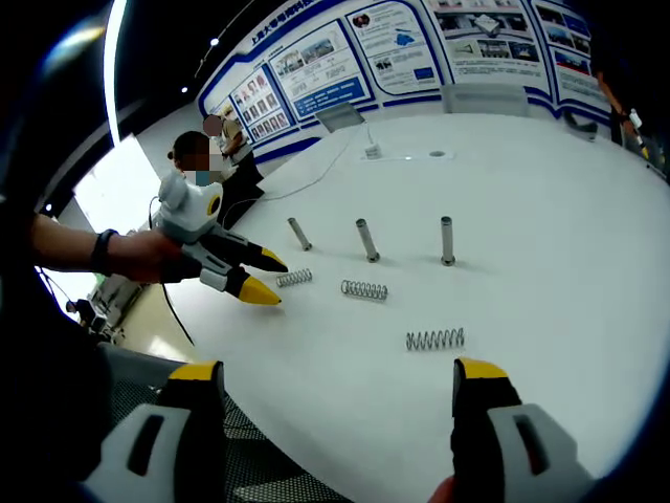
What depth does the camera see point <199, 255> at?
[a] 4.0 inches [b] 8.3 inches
b
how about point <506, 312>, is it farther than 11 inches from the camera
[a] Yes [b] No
b
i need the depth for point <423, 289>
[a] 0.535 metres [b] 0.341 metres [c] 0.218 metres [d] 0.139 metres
c
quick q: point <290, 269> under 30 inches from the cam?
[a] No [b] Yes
b
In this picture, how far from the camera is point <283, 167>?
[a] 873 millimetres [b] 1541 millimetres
a
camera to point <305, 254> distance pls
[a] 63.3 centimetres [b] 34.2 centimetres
b
